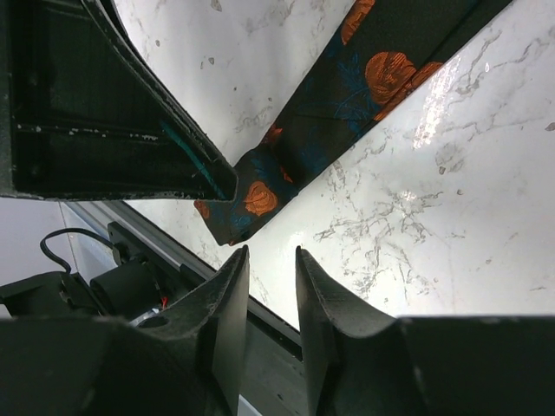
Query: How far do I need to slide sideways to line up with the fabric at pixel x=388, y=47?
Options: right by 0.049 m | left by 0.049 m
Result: right by 0.049 m
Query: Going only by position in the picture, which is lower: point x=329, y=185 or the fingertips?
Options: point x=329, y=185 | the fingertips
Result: the fingertips
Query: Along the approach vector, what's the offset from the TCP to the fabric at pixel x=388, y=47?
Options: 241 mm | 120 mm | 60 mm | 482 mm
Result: 60 mm
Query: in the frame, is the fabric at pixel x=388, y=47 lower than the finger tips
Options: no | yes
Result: no
